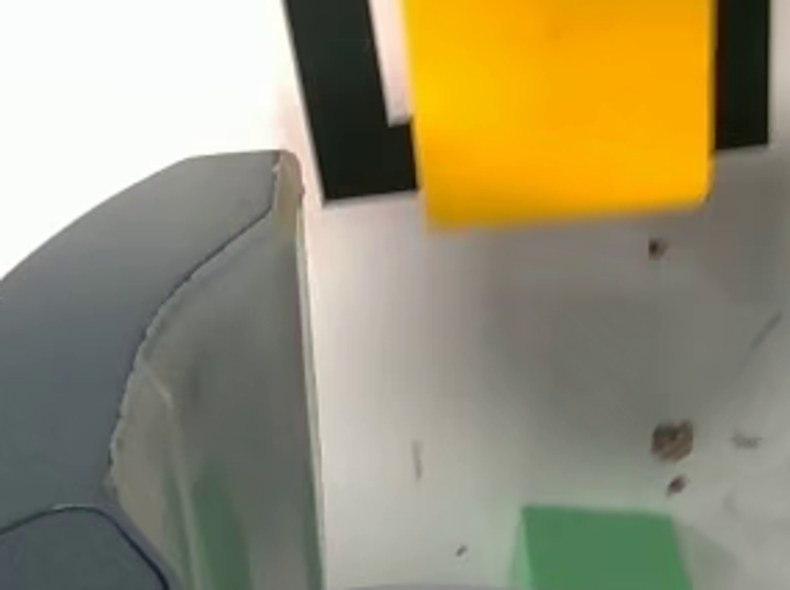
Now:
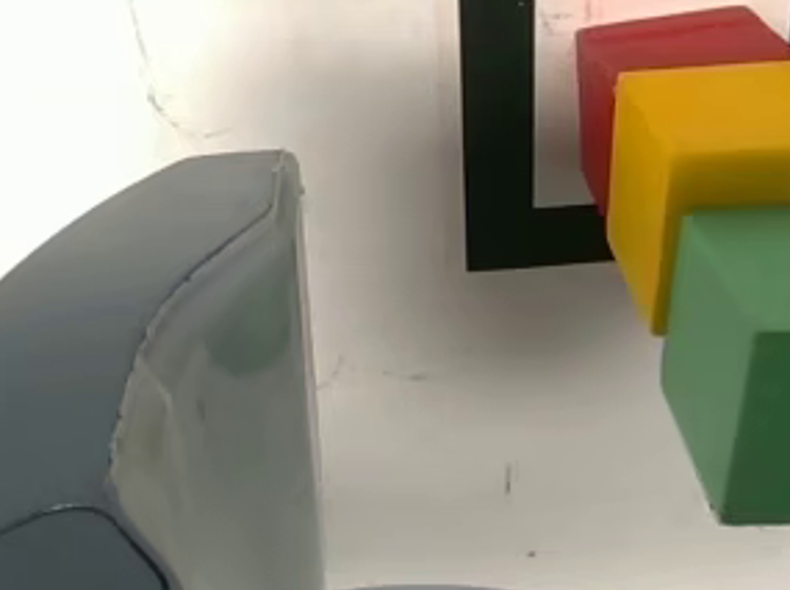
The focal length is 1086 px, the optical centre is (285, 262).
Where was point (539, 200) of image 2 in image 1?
[392, 113]
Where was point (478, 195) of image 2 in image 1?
[321, 107]
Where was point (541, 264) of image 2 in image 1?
[412, 190]
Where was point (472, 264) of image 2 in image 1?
[328, 194]
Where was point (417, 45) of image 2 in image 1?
out of view
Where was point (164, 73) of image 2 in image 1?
out of view
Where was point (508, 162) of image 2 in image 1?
[350, 62]
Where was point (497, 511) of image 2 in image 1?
[411, 497]
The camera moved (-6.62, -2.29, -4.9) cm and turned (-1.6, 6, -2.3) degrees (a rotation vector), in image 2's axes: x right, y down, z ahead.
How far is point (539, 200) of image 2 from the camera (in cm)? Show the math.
In image 1: (392, 113)
Lens distortion: small
With the camera's turn undone = (392, 113) rotated by (1.6, -6, 2.3) degrees = (285, 85)
Parallax in x = 285 - 539 = -254 px
Pixels from centre = 285 - 285 = 0 px
Depth = (focal length × move right - pixels from centre × move ahead) / parallax = (1086 × (-6.62) - 0 × (-4.9)) / (-254) = (-7189.32 - 0) / (-254) = -7189.32 / (-254) = 28.3 cm
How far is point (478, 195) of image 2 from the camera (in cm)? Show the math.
In image 1: (321, 107)
Lens distortion: small
With the camera's turn undone = (321, 107) rotated by (1.6, -6, 2.3) degrees = (214, 75)
Parallax in x = 214 - 478 = -264 px
Pixels from centre = 214 - 285 = -71 px
Depth = (focal length × move right - pixels from centre × move ahead) / parallax = (1086 × (-6.62) - (-71) × (-4.9)) / (-264) = (-7189.32 - 347.9) / (-264) = -7537.22 / (-264) = 28.6 cm
